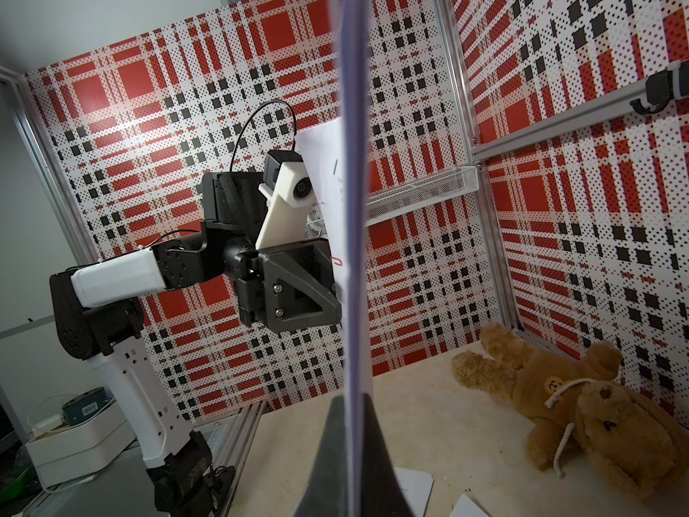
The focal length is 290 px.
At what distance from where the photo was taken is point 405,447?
543mm

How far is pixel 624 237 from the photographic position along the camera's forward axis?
0.440m

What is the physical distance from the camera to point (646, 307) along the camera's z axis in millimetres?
447

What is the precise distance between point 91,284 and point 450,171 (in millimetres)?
747

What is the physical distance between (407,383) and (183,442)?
1.579 ft

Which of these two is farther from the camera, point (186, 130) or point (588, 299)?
point (186, 130)

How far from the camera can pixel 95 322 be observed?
0.431m

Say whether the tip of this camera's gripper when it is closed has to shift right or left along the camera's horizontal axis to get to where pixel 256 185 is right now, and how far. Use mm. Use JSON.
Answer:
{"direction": "left", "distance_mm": 97}

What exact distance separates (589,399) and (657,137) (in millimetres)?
331

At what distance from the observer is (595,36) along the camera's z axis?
1.259ft

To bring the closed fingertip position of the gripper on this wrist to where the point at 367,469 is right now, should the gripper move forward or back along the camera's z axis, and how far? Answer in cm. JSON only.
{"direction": "back", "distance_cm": 3.0}

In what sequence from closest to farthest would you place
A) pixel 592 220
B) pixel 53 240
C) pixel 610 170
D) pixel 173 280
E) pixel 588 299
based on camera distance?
pixel 173 280, pixel 610 170, pixel 592 220, pixel 588 299, pixel 53 240

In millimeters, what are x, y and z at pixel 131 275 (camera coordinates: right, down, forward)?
(-283, 21, 390)

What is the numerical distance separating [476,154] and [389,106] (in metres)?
0.247

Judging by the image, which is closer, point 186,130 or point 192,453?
point 192,453

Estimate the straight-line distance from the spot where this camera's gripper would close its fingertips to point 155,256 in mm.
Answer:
366

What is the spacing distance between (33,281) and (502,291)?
1.273 meters

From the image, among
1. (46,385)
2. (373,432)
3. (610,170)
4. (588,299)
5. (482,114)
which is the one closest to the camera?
(373,432)

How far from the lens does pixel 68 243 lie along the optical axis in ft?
2.410

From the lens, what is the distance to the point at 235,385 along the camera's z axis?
837 mm

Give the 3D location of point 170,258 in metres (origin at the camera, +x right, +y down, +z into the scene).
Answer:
(-0.210, -0.001, 0.353)

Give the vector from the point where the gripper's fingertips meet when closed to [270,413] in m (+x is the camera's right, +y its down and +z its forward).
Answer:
(-0.197, 0.334, 0.681)

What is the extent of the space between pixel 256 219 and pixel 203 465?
1.475 ft

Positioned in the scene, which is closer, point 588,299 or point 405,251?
point 588,299

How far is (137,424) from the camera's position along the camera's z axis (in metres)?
0.471

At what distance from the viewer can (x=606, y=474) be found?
36.0 cm

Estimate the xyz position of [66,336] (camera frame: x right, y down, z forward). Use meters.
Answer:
(-0.406, 0.106, 0.431)
